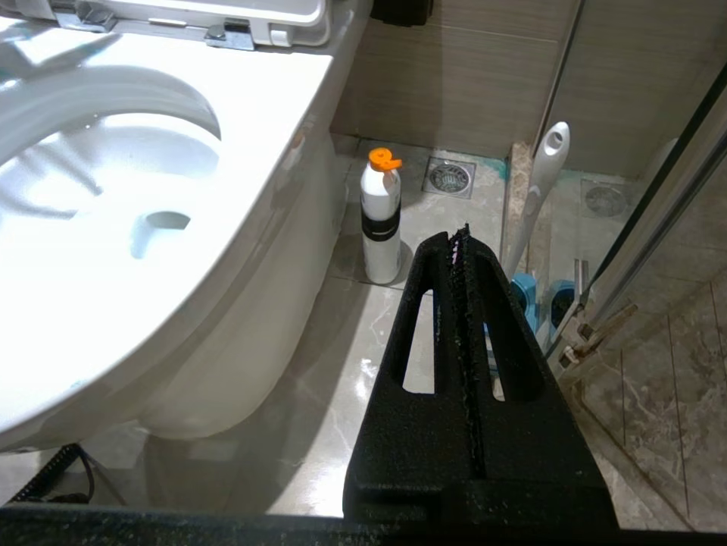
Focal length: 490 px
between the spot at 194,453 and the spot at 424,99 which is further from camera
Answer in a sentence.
Of the spot at 194,453 and the spot at 424,99, the one with the larger depth is the spot at 424,99.
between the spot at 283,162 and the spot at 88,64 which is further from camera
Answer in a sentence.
Of the spot at 283,162 and the spot at 88,64, the one with the larger depth is the spot at 88,64.
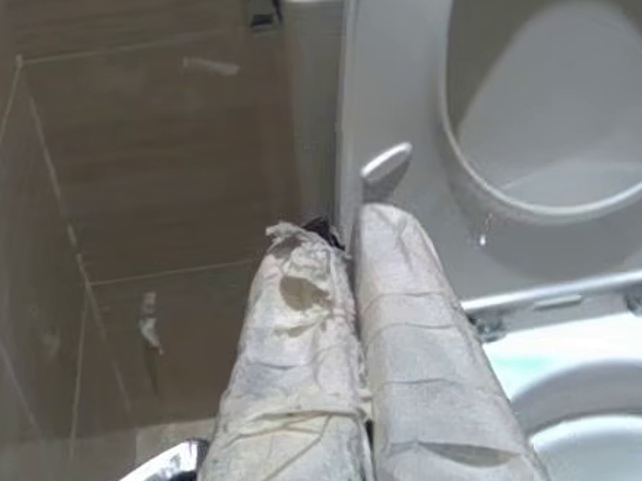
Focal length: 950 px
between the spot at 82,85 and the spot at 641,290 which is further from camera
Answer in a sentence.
Of the spot at 82,85 and the spot at 641,290, the one with the larger depth is the spot at 82,85.
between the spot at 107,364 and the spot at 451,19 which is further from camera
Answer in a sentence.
Of the spot at 107,364 and the spot at 451,19, the one with the larger depth is the spot at 107,364.
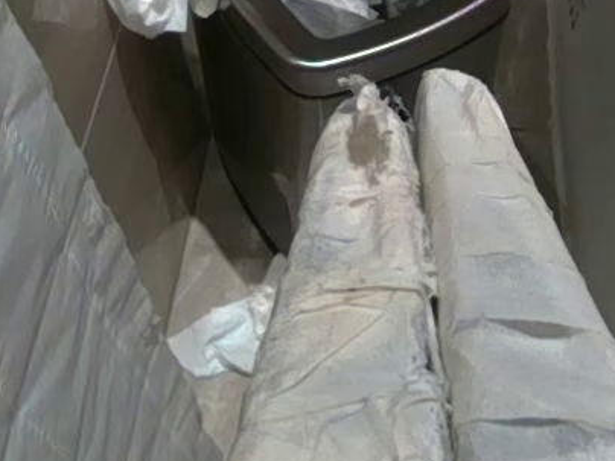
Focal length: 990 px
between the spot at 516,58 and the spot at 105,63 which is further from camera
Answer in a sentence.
Of the spot at 516,58 and the spot at 105,63, the one with the larger depth is the spot at 516,58.
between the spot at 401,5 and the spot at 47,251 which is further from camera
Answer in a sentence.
Of the spot at 401,5 and the spot at 47,251, the one with the larger depth is the spot at 401,5.
